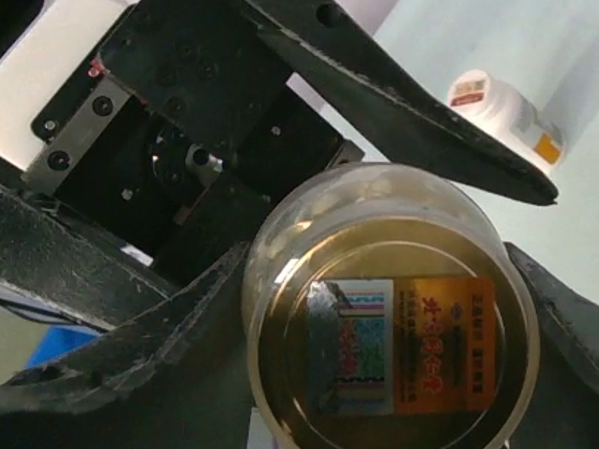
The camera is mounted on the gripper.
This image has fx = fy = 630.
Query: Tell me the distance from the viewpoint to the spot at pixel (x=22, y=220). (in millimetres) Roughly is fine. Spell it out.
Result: One hundred seventy-four millimetres
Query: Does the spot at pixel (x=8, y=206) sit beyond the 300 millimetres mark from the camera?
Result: No
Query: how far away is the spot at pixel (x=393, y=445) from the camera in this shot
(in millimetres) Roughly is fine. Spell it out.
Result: One hundred four millimetres
